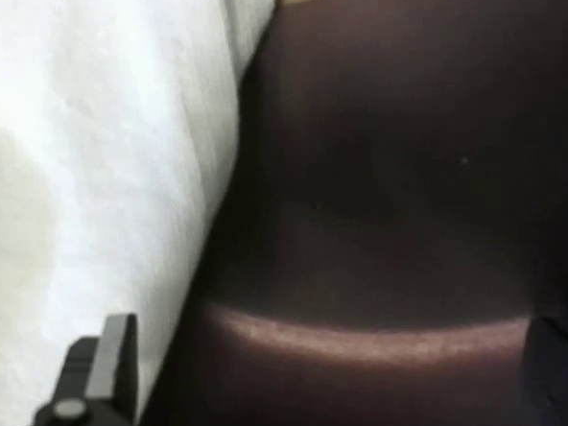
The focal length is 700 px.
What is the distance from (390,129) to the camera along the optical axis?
0.520 ft

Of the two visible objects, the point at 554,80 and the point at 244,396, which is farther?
the point at 244,396

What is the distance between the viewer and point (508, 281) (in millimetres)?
166

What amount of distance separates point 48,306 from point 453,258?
10.5 cm

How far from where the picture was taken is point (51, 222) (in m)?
0.180

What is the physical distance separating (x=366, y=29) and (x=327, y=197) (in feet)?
0.130

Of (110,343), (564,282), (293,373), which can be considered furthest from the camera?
(293,373)

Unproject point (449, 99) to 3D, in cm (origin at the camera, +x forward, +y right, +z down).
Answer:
(15.2, 3.3, -2.3)

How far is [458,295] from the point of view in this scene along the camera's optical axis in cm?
17.1

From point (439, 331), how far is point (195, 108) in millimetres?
80

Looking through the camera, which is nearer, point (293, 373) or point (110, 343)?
point (110, 343)

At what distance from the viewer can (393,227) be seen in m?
0.169

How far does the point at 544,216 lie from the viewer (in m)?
0.158

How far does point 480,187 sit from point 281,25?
5.5 centimetres

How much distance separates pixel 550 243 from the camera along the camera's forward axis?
0.524ft

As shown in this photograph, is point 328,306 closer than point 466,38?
No

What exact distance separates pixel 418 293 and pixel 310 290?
0.027 metres

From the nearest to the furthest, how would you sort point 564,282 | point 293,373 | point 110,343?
point 110,343
point 564,282
point 293,373

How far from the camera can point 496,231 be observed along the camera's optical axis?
0.162 metres

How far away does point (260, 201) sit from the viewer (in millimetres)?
176

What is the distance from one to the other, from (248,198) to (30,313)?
0.224 ft

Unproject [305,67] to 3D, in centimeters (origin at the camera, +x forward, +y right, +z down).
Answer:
(15.8, 0.4, -3.2)

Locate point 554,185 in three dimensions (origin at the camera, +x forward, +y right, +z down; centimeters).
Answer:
(15.5, 5.5, -0.5)
